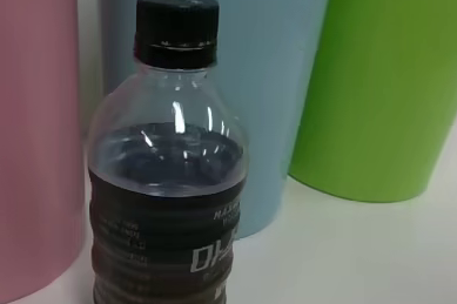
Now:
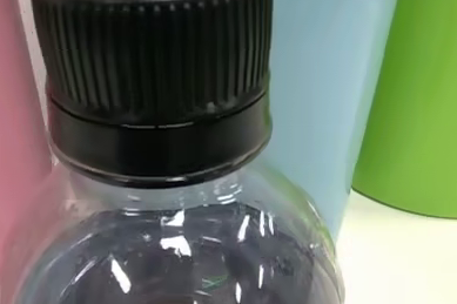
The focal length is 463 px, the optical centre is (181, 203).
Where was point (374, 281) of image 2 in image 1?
[296, 233]
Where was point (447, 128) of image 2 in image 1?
[352, 130]
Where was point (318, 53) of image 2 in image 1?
[260, 62]
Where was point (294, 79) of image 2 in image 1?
[244, 77]
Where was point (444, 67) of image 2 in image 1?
[350, 86]
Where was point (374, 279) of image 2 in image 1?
[297, 232]
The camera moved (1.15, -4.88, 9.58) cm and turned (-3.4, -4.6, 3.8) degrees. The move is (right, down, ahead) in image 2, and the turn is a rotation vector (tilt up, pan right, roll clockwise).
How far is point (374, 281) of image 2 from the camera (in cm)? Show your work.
Match in image 1: (296, 233)
Lens distortion: small
With the camera's turn undone = (296, 233) rotated by (3.4, 4.6, -3.8) degrees = (337, 197)
Shift in y = 197 - 281 = -84 px
Pixels from centre = 197 - 203 = -6 px
Depth = (focal length * move down - pixels from centre * move ahead) / shift = (463 * (-4.88) - (-6) * 9.58) / (-84) = (-2259.44 - (-57.48)) / (-84) = -2201.96 / (-84) = 26.2 cm
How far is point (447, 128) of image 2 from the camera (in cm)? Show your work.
Match in image 1: (352, 130)
Lens distortion: small
With the camera's turn undone = (352, 130) rotated by (3.4, 4.6, -3.8) degrees = (392, 86)
Shift in x = 392 - 447 = -55 px
Pixels from centre = 392 - 181 = 211 px
Depth = (focal length * move right - pixels from centre * move ahead) / shift = (463 * 1.15 - 211 * 9.58) / (-55) = (532.45 - 2021.38) / (-55) = -1488.93 / (-55) = 27.1 cm
